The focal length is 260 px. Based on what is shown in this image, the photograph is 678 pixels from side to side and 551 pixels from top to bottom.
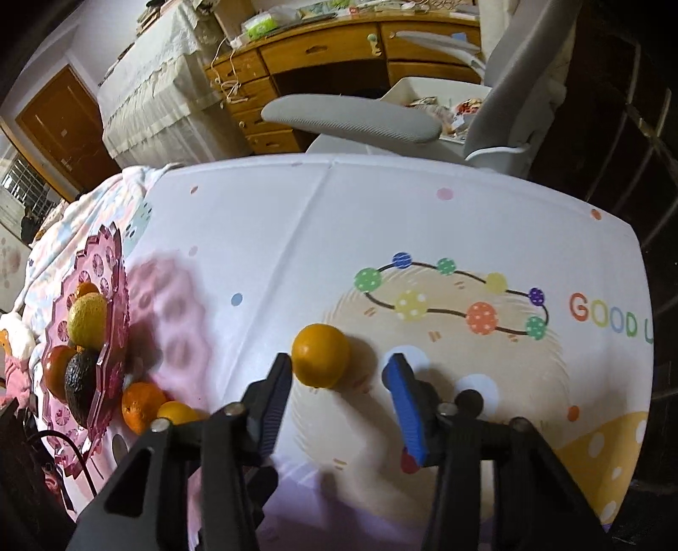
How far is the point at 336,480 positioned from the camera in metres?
0.119

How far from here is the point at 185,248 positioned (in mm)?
230

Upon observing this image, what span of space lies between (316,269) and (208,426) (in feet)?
0.422

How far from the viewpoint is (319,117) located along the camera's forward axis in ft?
0.798

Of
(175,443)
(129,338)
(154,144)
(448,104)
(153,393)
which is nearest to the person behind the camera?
(175,443)

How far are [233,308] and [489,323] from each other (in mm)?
175

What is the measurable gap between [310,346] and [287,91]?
1210 millimetres

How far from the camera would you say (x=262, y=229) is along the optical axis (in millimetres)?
208

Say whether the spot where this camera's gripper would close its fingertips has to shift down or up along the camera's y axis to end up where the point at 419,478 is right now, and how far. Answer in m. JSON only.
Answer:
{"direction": "down", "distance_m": 0.064}

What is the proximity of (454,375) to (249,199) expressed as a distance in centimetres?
22.8

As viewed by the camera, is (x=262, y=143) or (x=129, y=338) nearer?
(x=129, y=338)

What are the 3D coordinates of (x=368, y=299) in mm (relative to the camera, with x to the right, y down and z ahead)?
(18, 4, 160)

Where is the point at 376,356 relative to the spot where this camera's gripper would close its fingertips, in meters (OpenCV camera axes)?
(0.020, 0.000, 0.015)

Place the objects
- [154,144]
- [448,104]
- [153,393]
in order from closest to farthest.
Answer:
1. [153,393]
2. [448,104]
3. [154,144]

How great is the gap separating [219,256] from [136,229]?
0.225 meters

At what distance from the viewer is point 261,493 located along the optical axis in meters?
0.090

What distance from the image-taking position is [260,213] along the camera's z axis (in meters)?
0.218

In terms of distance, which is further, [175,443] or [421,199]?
[421,199]

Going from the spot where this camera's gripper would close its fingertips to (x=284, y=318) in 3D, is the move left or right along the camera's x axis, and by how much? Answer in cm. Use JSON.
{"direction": "left", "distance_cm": 3.8}

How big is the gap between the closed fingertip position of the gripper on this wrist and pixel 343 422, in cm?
3.7

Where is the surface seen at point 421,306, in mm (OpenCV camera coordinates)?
(48, 8, 150)

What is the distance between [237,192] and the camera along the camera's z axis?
24.2cm

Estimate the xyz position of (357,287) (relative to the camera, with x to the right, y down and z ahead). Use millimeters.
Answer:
(11, -3, 165)

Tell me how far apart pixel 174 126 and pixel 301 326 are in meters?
1.554

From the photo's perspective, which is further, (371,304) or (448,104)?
(448,104)

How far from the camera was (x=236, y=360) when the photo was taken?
0.164 meters

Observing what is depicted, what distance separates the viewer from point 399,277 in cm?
16.1
